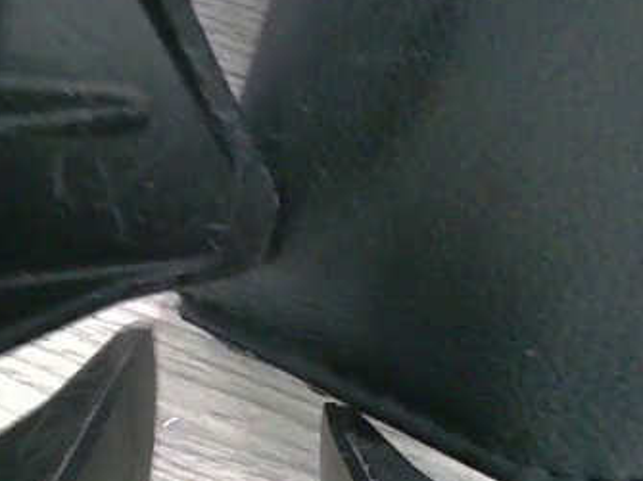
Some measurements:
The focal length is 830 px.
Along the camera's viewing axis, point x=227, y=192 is 11.2 centimeters out.
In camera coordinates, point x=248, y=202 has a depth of 11.6 centimeters.
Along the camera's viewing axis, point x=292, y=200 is 13.1 centimeters out.
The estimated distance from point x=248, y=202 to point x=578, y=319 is 4.8 centimeters.
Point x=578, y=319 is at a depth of 11.7 centimeters.
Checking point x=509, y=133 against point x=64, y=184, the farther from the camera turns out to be point x=509, y=133.
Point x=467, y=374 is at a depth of 12.3 centimeters.
